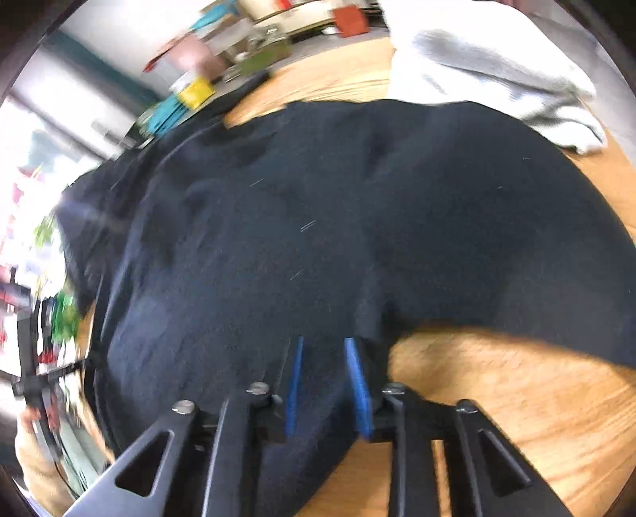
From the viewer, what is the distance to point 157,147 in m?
0.23

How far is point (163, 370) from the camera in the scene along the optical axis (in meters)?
0.14

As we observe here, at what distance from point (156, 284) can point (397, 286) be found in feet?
0.62

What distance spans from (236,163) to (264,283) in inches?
4.70

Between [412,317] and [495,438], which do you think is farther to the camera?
[412,317]

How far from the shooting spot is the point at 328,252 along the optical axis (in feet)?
0.43

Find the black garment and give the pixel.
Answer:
(318, 222)

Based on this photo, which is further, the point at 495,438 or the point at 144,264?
the point at 144,264

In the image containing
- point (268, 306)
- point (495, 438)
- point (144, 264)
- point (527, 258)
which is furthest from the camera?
point (144, 264)

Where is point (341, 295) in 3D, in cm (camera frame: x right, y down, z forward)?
(1.1, 1.0, 11.9)

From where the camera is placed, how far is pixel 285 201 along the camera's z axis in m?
0.15

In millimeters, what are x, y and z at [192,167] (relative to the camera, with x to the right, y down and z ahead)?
(-124, -105, 201)

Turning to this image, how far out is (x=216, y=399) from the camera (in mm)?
121

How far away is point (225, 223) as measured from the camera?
0.17 m

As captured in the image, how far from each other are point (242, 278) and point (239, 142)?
14.0cm

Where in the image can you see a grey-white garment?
(496, 80)

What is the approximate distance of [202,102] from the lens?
156.5 cm

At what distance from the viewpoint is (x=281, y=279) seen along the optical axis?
13.4cm

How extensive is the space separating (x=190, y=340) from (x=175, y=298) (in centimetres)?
4.0
